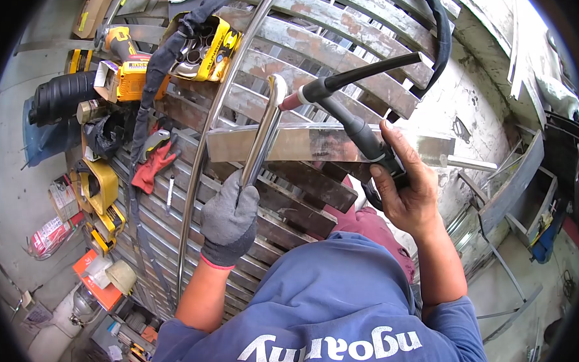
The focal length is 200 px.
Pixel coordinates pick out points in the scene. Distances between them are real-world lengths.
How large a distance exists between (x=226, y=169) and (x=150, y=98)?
0.219 meters

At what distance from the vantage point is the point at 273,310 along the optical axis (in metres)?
0.261

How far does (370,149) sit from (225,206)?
0.701 ft

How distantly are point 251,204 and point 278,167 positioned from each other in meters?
0.119

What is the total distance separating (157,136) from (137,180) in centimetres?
15.6

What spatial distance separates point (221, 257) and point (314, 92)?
279mm

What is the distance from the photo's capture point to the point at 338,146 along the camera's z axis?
0.280 meters

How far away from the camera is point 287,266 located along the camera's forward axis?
0.348m

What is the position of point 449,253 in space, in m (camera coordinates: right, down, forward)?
(0.262, 0.115, 0.232)

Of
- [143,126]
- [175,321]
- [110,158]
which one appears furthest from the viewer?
[110,158]

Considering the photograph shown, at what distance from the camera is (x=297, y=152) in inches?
11.49

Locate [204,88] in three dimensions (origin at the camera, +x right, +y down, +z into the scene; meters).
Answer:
(-0.170, -0.190, 0.346)

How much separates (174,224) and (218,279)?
11.30 inches

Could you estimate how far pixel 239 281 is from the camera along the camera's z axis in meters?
0.546

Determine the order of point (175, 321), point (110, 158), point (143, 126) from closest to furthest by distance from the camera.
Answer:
1. point (175, 321)
2. point (143, 126)
3. point (110, 158)

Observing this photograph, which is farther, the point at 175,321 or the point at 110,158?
the point at 110,158

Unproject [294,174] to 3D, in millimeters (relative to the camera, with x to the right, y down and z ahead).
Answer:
(10, -12, 386)

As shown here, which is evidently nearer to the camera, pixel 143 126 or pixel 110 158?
pixel 143 126

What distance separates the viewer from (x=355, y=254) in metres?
0.345

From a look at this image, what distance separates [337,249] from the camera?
367 millimetres

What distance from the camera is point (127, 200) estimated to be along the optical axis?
0.508 m

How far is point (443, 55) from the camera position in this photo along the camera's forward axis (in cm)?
23.6
